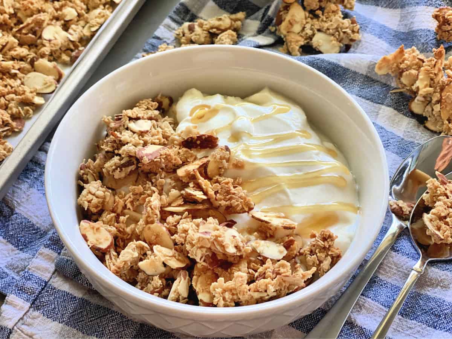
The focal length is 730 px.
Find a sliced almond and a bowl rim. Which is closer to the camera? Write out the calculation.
Sliced almond: at (274, 219), depth ≈ 31.4 cm
Bowl rim: at (209, 310), depth ≈ 28.1 cm
Depths: 28.1 < 31.4
Closer to the camera: bowl rim
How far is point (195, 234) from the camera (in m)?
0.300
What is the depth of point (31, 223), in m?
0.367
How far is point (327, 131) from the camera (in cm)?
36.1
